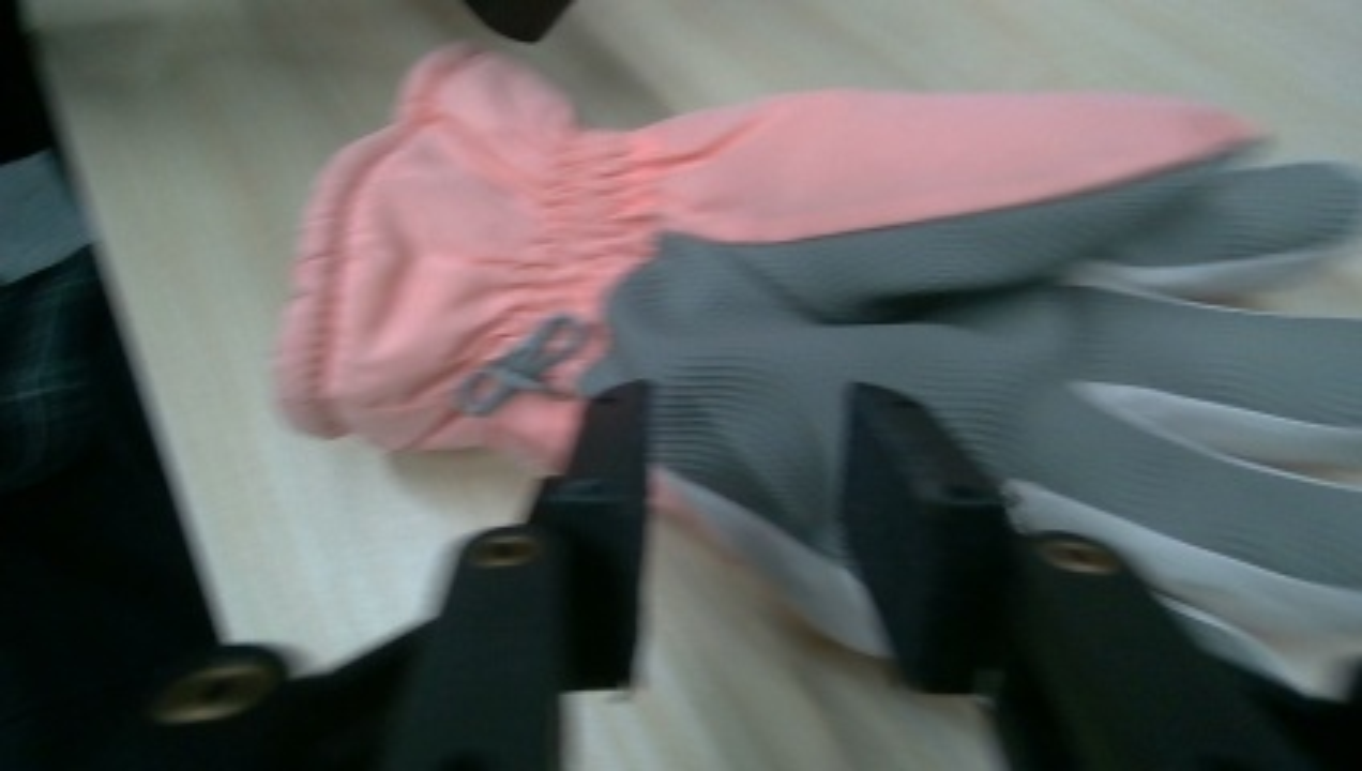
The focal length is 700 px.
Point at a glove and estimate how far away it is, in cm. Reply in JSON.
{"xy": [762, 252], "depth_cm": 12.8}
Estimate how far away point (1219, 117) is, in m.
0.110
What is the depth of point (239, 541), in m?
0.159
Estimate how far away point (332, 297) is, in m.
0.129
